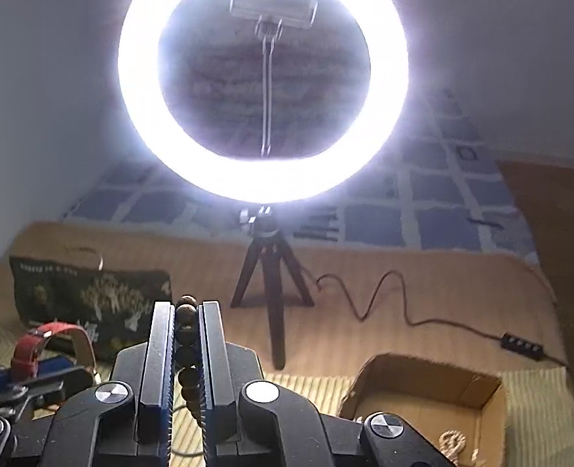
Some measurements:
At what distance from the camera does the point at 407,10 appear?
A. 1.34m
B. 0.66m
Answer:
A
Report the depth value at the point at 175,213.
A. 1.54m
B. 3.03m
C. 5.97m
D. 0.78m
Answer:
D
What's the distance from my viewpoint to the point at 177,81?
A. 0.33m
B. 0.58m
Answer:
A
